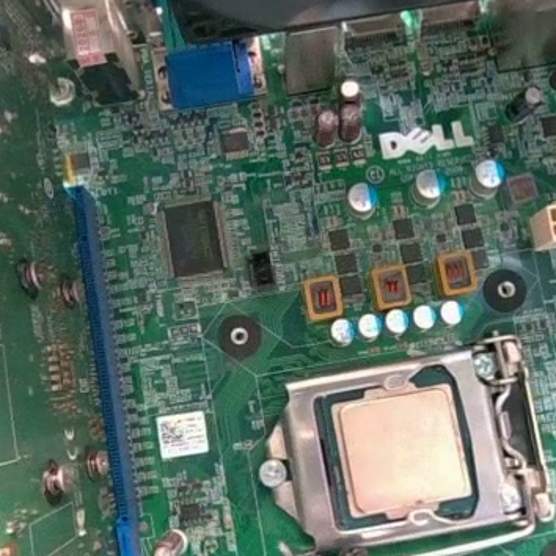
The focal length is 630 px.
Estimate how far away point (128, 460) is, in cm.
16.5
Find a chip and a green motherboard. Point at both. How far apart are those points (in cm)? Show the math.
Chip: pixel (192, 223), depth ≈ 17.3 cm
Green motherboard: pixel (226, 219), depth ≈ 17.6 cm
Difference in the image plane ≈ 1.0 cm
Depth difference = 17.6 - 17.3 = 0.3 cm
Total distance = sqrt(difference in the image plane^2 + depth difference^2) = sqrt(1.0^2 + 0.3^2) = 1.0 cm
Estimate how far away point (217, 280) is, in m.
0.174
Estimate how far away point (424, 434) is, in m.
0.164
